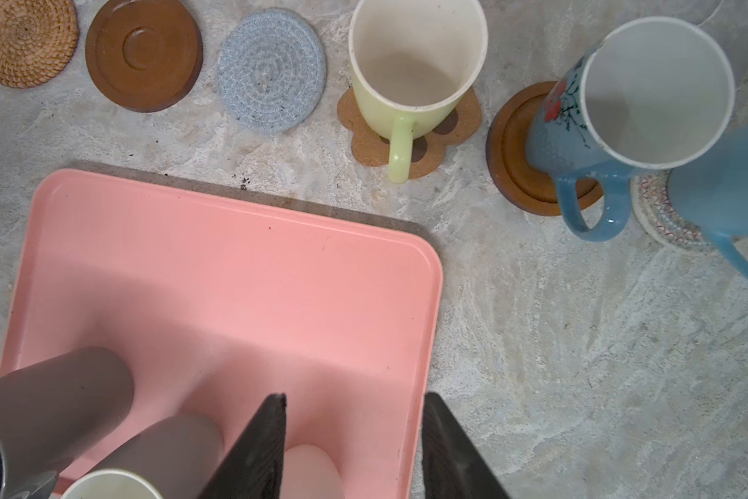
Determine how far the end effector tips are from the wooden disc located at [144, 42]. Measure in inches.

14

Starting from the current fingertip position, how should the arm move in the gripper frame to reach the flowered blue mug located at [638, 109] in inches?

right: 8, up: 2, forward: 7

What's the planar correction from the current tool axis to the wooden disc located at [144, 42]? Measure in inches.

left: 7, up: 3

